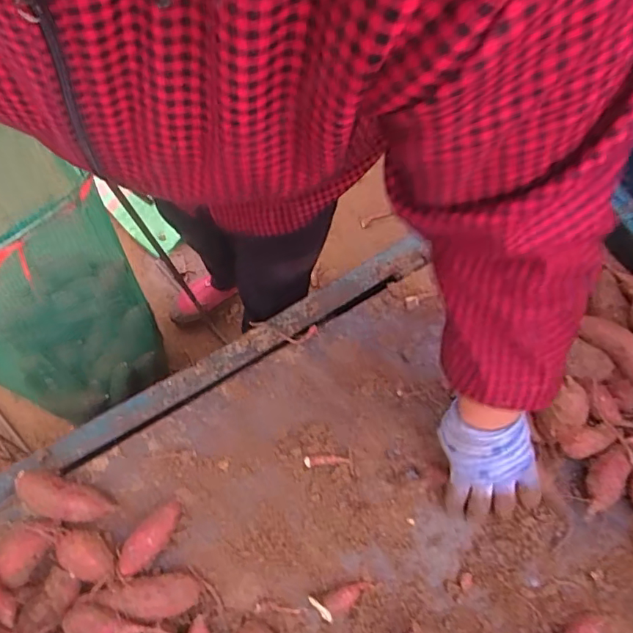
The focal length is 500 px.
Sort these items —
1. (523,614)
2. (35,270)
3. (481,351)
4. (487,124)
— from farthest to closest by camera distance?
(35,270)
(523,614)
(481,351)
(487,124)

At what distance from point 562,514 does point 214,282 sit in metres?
0.854

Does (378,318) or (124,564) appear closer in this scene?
(124,564)

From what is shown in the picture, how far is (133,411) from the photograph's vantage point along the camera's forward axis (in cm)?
61.8

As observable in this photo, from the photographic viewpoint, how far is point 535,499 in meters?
0.569

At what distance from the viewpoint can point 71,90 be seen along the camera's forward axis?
24.4 cm

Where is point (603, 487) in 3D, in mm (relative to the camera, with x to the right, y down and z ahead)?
(318, 196, 595)

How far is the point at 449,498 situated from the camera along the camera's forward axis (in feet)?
1.964

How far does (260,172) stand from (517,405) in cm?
30.2

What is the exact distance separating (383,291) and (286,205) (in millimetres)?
181

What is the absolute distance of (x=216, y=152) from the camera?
28.6cm

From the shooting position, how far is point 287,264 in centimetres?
73.6

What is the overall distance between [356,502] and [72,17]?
53.2cm

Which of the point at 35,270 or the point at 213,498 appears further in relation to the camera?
the point at 35,270

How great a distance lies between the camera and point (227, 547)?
0.555 meters

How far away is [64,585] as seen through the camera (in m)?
0.488

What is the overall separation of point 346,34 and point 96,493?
52.8 centimetres

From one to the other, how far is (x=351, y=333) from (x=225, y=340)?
0.638 m

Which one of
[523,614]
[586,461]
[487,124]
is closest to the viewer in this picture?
[487,124]

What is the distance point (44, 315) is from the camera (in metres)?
0.925

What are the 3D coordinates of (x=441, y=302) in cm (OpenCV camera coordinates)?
(15.9, -1.5, 69.0)

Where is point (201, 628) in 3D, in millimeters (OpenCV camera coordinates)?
(-123, 332, 496)

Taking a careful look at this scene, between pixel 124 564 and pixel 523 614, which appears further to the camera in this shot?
pixel 523 614
